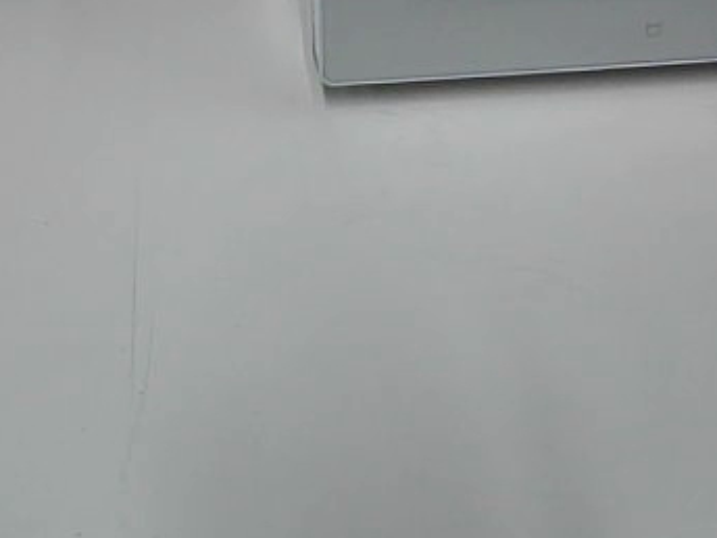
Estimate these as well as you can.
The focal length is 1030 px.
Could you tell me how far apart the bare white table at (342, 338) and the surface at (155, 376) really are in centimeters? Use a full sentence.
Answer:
Taking depth into account, the bare white table at (342, 338) and the surface at (155, 376) are 7.6 cm apart.
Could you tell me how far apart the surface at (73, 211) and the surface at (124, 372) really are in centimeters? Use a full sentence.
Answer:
Taking depth into account, the surface at (73, 211) and the surface at (124, 372) are 9.1 cm apart.
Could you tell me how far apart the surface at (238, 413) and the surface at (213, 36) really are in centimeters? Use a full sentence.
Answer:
Taking depth into account, the surface at (238, 413) and the surface at (213, 36) are 22.8 cm apart.
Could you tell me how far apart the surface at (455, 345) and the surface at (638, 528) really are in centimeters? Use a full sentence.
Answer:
Taking depth into account, the surface at (455, 345) and the surface at (638, 528) are 9.8 cm apart.
